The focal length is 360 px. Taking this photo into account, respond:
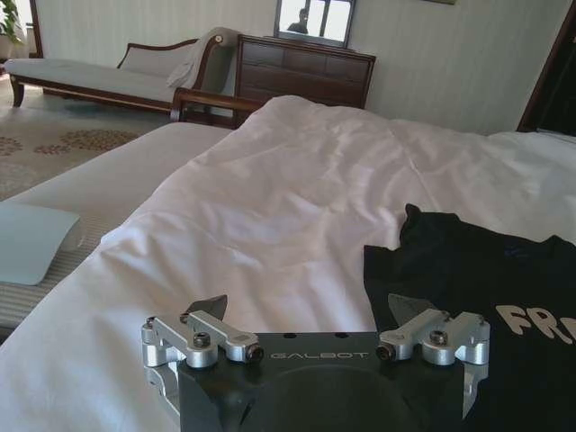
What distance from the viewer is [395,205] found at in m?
0.638

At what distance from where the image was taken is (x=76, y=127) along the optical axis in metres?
2.821

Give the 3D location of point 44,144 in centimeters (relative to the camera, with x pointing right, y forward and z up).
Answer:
(-166.1, 239.5, 51.8)

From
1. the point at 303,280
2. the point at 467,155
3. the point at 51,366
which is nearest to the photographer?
the point at 51,366

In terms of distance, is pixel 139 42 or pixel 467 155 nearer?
pixel 467 155

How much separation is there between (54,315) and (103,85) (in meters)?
3.189

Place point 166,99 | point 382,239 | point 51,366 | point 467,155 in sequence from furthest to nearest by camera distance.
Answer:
point 166,99, point 467,155, point 382,239, point 51,366

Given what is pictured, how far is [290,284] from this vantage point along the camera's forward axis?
405 mm

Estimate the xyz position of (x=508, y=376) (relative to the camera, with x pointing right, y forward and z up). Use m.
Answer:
(0.210, 0.339, -0.150)

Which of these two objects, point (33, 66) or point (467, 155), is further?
point (33, 66)

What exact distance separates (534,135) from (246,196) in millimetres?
1491

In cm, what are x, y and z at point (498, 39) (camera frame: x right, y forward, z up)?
(184.6, 311.5, 160.5)

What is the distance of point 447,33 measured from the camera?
10.305ft

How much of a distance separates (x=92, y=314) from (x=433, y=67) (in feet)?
11.994

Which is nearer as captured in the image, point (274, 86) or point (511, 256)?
point (511, 256)

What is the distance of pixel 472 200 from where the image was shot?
28.90 inches

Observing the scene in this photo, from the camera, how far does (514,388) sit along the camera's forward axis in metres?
0.328

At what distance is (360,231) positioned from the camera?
53.3 centimetres

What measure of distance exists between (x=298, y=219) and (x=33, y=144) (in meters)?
2.559

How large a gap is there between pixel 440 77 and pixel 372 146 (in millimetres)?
2802

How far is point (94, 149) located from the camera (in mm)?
2444

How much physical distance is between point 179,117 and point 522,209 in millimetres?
1526

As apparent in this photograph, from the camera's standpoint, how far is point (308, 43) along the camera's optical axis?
3036 millimetres
